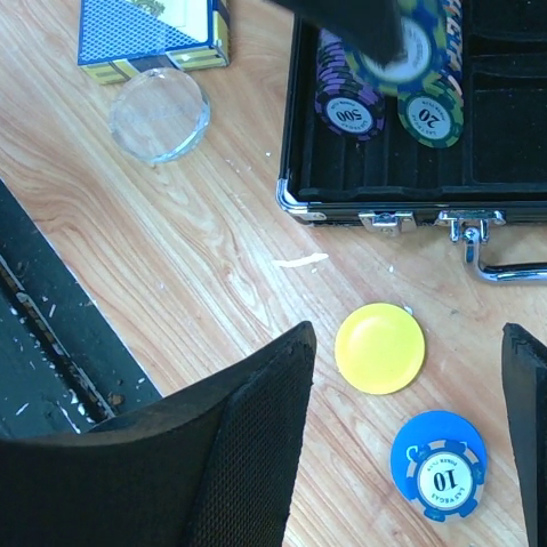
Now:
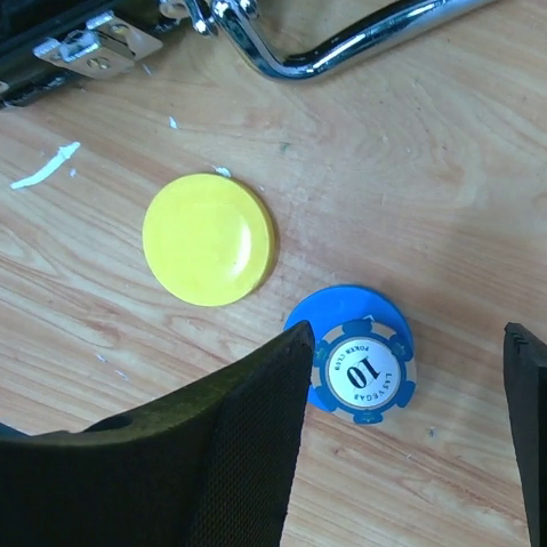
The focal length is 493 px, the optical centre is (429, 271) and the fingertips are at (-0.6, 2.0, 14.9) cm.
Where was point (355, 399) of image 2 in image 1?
[432, 497]
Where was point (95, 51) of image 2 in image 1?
[391, 226]
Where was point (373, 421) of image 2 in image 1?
[437, 519]
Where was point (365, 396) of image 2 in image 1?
[440, 498]
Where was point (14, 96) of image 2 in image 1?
[320, 223]
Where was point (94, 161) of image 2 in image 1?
[331, 270]
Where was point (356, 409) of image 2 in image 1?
[429, 505]
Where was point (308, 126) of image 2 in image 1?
[474, 306]
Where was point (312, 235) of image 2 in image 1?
[447, 373]
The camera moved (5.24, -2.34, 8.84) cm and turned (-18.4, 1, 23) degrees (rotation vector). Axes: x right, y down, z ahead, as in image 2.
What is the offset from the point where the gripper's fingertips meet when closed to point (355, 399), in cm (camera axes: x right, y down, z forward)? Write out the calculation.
Same point in image 1: (432, 497)
Lens distortion: small
Without the rotation = (432, 497) rotated by (18.4, -1, -23) degrees = (474, 313)
Disparity in x = 474 - 355 = 119 px
Pixels from centre = 474 - 429 = 45 px
Depth = (focal length * move right - pixels from centre * move ahead) / disparity = (493 * 5.24 - 45 * 8.84) / 119 = (2583.32 - 397.8) / 119 = 2185.52 / 119 = 18.4 cm
Right of the camera = (x - centre x) * depth / focal length = (355 - 429) * 18.4 / 493 = -2.8 cm
Down from the camera = (y - centre y) * depth / focal length = (399 - 271) * 18.4 / 493 = 4.8 cm
Offset = (right, down, depth) - fingertips = (-2.8, 4.8, 18.4) - (-0.6, 2.0, 14.9) = (-2.2, 2.8, 3.5) cm
Would the fingertips close on that exact spot? no
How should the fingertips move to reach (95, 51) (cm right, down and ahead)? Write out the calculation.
Same point in image 1: (391, 226)
Lens distortion: small
Without the rotation = (391, 226) rotated by (18.4, -1, -23) degrees = (330, 83)
Disparity in x = 330 - 95 = 235 px
Pixels from centre = 330 - 429 = -99 px
Depth = (focal length * move right - pixels from centre * move ahead) / disparity = (493 * 5.24 - (-99) * 8.84) / 235 = (2583.32 - (-875.16)) / 235 = 3458.48 / 235 = 14.7 cm
Right of the camera = (x - centre x) * depth / focal length = (95 - 429) * 14.7 / 493 = -10.0 cm
Down from the camera = (y - centre y) * depth / focal length = (51 - 271) * 14.7 / 493 = -6.6 cm
Offset = (right, down, depth) - fingertips = (-10.0, -6.6, 14.7) - (-0.6, 2.0, 14.9) = (-9.4, -8.6, -0.2) cm
Would the fingertips close on that exact spot? no
